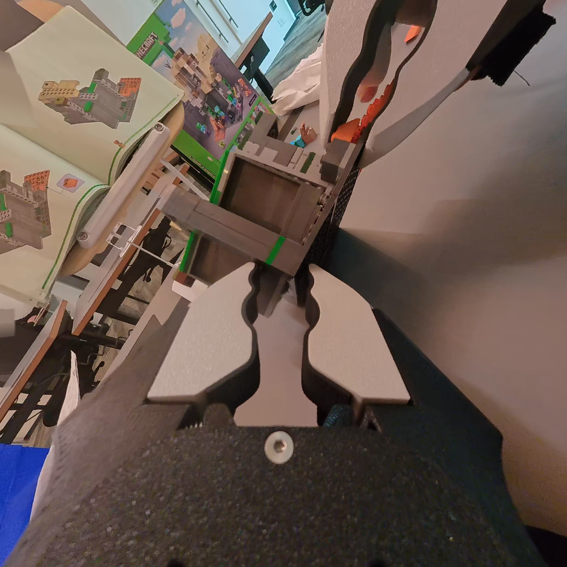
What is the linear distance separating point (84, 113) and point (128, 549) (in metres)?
0.46

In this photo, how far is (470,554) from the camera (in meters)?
0.04

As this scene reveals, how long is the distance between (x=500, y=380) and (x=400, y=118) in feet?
0.46

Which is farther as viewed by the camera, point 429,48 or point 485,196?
point 485,196

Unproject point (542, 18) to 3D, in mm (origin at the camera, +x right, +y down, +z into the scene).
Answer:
(109, -112, 100)

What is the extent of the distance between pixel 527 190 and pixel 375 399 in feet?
0.61

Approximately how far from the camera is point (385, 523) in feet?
0.13

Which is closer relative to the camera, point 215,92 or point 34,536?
point 34,536

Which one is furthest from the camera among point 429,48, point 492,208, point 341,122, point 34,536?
point 492,208

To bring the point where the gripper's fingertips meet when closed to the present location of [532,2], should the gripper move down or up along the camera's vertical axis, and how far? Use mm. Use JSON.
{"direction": "up", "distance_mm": 91}

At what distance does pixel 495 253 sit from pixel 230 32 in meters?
6.13

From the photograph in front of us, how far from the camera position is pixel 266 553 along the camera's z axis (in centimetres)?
3.7

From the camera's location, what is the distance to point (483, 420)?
11.7cm

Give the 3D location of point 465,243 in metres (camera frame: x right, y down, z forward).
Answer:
(0.126, -0.028, 0.164)

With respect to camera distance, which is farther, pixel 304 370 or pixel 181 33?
pixel 181 33

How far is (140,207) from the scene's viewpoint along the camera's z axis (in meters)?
1.82

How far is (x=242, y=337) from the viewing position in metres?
0.08

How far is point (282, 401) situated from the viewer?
203 mm

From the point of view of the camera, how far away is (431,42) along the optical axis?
10.0 centimetres

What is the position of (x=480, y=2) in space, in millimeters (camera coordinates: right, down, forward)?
(75, -107, 90)

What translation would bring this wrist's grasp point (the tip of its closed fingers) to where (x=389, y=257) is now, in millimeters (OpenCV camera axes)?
(90, -12, 54)

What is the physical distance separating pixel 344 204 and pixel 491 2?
0.370 ft

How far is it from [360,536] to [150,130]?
1.494 ft

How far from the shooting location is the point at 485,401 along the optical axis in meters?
0.12

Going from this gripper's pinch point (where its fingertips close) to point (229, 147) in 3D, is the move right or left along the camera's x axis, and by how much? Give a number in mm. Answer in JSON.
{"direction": "left", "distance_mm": 113}

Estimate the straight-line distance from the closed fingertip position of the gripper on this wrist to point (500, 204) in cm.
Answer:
15.5

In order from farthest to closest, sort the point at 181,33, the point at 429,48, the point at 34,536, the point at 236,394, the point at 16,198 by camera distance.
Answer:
1. the point at 181,33
2. the point at 16,198
3. the point at 429,48
4. the point at 236,394
5. the point at 34,536
